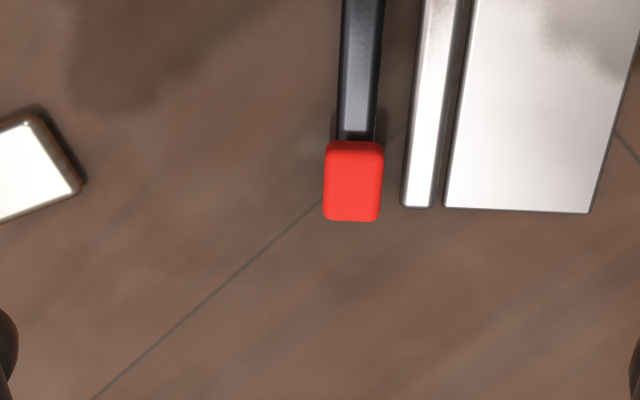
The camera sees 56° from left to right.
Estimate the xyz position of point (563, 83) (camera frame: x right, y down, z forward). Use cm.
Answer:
(6.5, -3.1, 15.9)

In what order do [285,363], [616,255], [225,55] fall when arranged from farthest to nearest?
[285,363]
[616,255]
[225,55]

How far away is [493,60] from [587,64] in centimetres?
2.5

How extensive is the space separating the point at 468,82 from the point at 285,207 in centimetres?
6.5

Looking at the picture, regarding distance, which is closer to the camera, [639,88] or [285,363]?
[639,88]

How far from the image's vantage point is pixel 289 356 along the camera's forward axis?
21.3 centimetres

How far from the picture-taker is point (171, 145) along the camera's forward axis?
0.18 m

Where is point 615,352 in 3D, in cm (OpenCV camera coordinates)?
(10.3, 5.3, 20.8)

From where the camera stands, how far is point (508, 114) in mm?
164

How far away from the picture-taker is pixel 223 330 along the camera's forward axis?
208mm

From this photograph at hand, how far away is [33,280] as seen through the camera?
0.659ft

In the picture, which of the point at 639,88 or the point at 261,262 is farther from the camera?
the point at 261,262

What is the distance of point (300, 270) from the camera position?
0.641 ft

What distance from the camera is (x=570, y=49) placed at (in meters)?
0.15

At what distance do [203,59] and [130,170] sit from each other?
0.04 meters

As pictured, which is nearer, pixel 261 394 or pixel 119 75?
pixel 119 75

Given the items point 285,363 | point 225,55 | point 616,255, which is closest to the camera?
point 225,55

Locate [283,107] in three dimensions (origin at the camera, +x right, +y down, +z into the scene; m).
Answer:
(-0.010, -0.026, 0.169)

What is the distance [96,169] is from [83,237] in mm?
26

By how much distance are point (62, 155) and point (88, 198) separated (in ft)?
0.06

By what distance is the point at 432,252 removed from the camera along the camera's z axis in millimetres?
191

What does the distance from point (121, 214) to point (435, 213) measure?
9.8 centimetres

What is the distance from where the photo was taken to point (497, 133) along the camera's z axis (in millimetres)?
167
